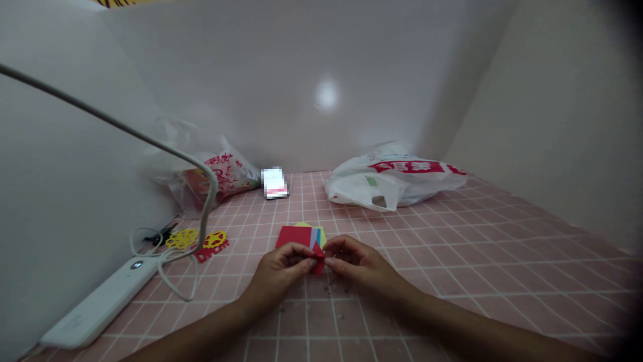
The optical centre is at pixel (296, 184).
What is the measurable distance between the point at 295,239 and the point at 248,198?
27.8cm

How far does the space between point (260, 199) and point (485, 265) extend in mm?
525

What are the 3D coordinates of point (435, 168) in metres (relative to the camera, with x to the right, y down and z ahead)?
(0.301, -0.045, 0.340)

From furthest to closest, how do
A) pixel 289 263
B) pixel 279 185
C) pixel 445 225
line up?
pixel 279 185, pixel 445 225, pixel 289 263

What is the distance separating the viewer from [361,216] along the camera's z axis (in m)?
0.40

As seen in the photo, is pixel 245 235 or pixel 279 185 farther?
pixel 279 185

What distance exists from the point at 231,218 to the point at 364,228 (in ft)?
1.17

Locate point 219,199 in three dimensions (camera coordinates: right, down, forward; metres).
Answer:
(-0.253, 0.067, 0.511)

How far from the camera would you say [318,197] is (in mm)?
492

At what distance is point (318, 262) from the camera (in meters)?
0.25

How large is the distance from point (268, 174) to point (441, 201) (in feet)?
1.72

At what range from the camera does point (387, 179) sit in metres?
0.37

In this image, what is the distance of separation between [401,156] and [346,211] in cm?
33.9

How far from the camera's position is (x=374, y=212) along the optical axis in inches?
15.87

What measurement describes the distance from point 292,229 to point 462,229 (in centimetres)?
36.3

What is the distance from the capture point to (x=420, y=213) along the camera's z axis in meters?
0.38

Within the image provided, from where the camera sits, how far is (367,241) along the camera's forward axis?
1.086 feet

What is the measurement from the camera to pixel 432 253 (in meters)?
0.29

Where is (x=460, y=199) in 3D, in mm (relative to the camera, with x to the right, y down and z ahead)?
(428, 52, 408)

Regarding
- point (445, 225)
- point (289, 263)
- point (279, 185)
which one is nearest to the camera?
point (289, 263)

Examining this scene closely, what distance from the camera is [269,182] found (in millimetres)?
545

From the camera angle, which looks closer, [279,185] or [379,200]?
[379,200]
